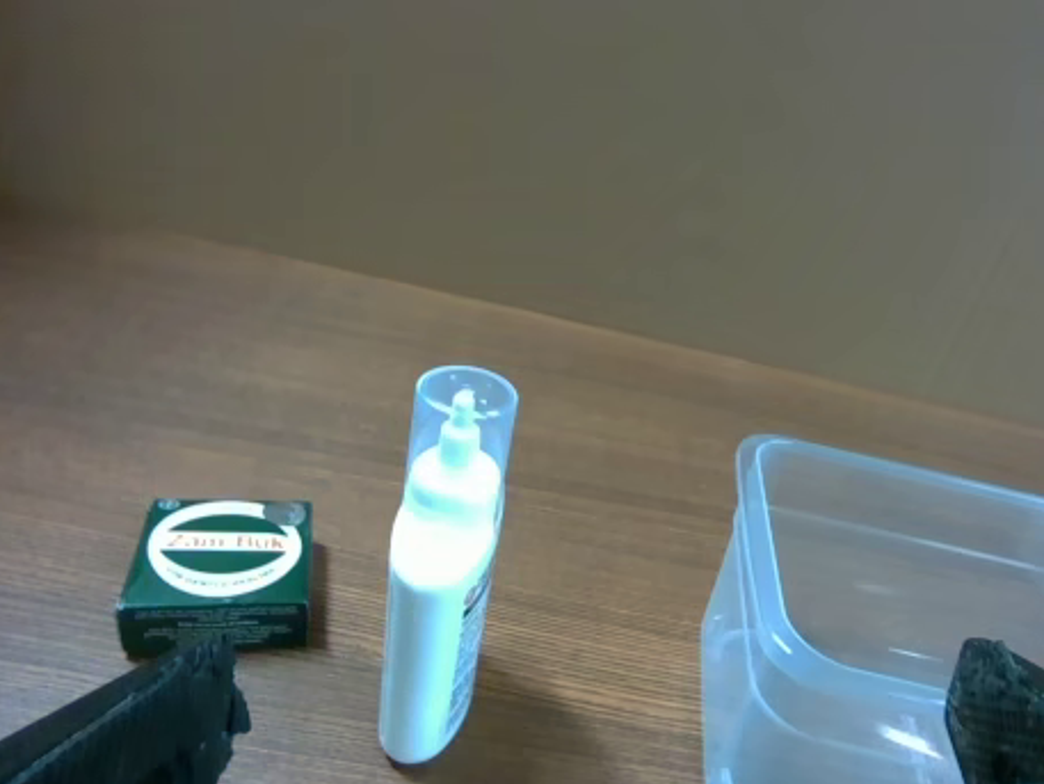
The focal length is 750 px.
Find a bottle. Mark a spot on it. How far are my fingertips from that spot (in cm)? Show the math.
Where the fingertips would meet: pixel (589, 676), depth ≈ 9.5 cm
Bottle: pixel (451, 513), depth ≈ 21.1 cm
Forward = object depth − fingertip depth = 21.1 − 9.5 = 11.6 cm
Right of the fingertips ≈ -4.1 cm
Down from the fingertips ≈ -0.6 cm
Distance = √(forward² + right² + down²) = √(11.6² + (-4.1)² + (-0.6)²) = 12.3 cm
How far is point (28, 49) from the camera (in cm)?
53.6
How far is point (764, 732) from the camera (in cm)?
22.3
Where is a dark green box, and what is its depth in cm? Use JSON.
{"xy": [218, 581], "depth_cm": 27.6}
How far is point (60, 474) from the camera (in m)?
0.344
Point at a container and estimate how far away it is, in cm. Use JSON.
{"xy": [894, 558], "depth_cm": 32.8}
